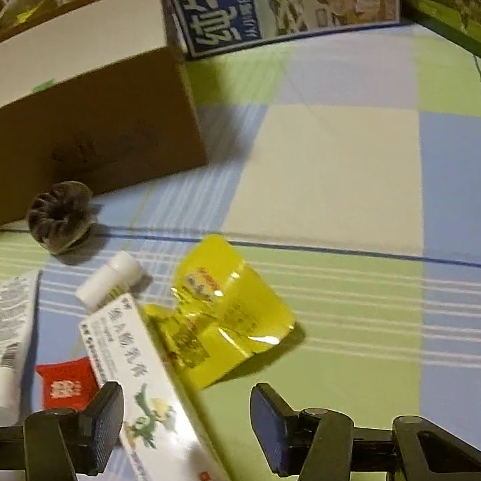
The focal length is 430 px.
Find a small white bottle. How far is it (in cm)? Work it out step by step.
Location: (121, 273)
Opposite edges: (83, 305), (135, 260)
Span in the image = √((135 - 83)² + (305 - 260)²) = 69 px
Actual span ≈ 4.8 cm
Depth = focal length × actual span / span in the image = 430 × 4.8 / 69 = 29.9 cm
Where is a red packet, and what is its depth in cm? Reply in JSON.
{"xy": [70, 385], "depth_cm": 25.3}
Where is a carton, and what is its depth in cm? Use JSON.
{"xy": [79, 93], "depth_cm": 29.3}
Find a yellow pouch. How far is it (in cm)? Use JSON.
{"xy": [227, 318], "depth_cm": 25.3}
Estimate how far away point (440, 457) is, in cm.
7.2
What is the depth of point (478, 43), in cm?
34.5
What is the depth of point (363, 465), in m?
0.085
